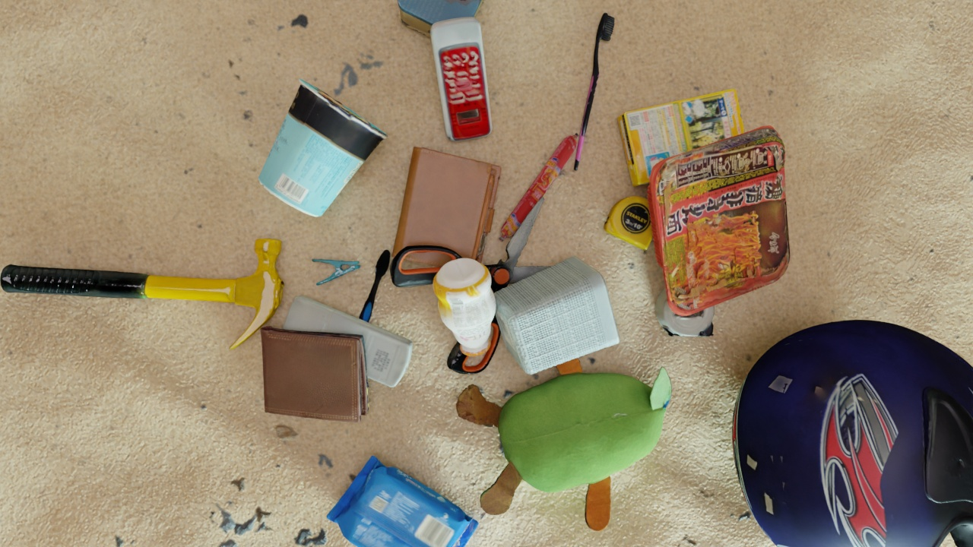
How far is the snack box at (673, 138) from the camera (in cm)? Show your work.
Endpoints: (625, 151), (744, 125)
Actual span ≈ 14.5 cm
Span in the image = √((744 − 625)² + (151 − 125)²) = 122 px
Focal length ≈ 700 px
Depth = focal length × actual span / span in the image = 700 × 14.5 / 122 = 83.2 cm
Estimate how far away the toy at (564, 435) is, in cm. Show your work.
Endpoints: (456, 404), (669, 404)
Actual span ≈ 24.4 cm
Span in the image = 669 − 456 = 213 px
Depth = focal length × actual span / span in the image = 700 × 24.4 / 213 = 80.2 cm
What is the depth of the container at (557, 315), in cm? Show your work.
Endpoints: (501, 333), (608, 293)
Actual span ≈ 12.8 cm
Span in the image = √((608 − 501)² + (333 − 293)²) = 114 px
Depth = focal length × actual span / span in the image = 700 × 12.8 / 114 = 78.6 cm
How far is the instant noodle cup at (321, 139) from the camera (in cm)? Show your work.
Endpoints: (344, 105), (282, 202)
Actual span ≈ 12.6 cm
Span in the image = √((344 − 282)² + (202 − 105)²) = 115 px
Depth = focal length × actual span / span in the image = 700 × 12.6 / 115 = 76.7 cm
